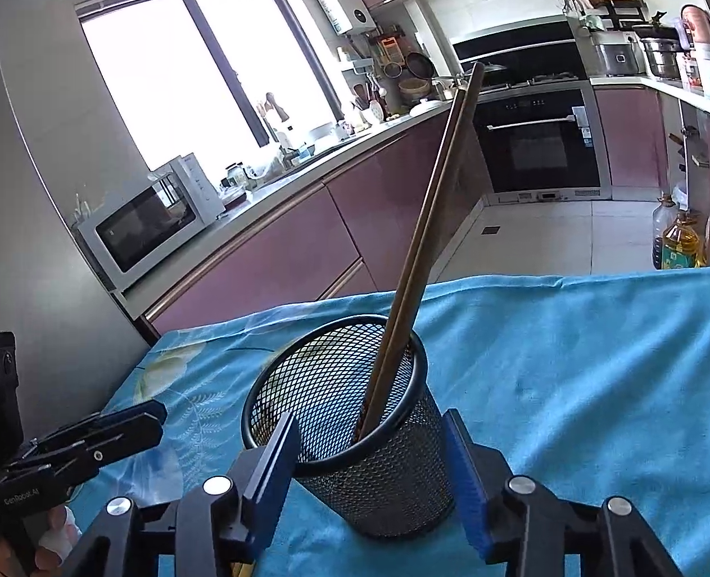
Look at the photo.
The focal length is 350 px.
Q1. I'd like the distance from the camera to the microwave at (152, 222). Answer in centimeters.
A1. 88.0 cm

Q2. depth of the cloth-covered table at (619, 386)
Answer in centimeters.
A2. 16.3 cm

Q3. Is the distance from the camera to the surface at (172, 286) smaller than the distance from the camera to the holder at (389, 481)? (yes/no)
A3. no

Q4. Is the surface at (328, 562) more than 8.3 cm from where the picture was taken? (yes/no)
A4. yes

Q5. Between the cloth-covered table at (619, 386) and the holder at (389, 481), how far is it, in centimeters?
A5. 15.8 cm

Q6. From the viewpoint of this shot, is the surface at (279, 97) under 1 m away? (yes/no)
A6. no

